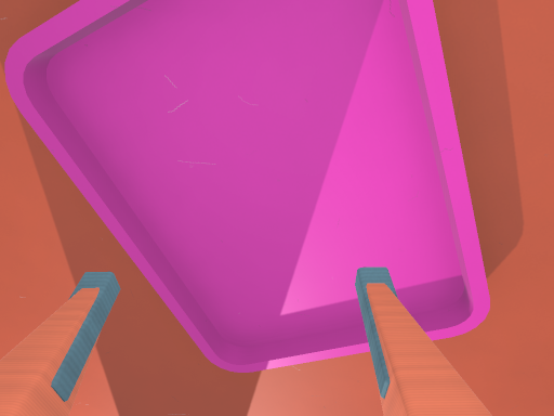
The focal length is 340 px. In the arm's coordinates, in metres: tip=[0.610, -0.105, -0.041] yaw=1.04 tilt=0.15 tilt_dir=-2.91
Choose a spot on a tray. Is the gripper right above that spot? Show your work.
Tray: at (264, 163)
Where the gripper would land: (262, 195)
Gap right in the image ≈ 0.001 m
Gap up in the image ≈ 0.014 m
Image right, in the arm's axes = (cos(yaw), sin(yaw)) = (cos(1.04), sin(1.04)) = (0.506, 0.862)
Image up, in the arm's axes = (-sin(yaw), cos(yaw)) = (-0.862, 0.506)
Move = gap right × image right + gap up × image up = 0.001 × (0.506, 0.862) + 0.014 × (-0.862, 0.506) = (-0.012, 0.008) m
Target = tip + move = (0.610, -0.105) + (-0.012, 0.008) = (0.598, -0.097) m
Length of the move = √((-0.012)² + 0.008²) = 0.014 m
Lined up (within 0.02 m)? 0.014 < 0.02, so yes
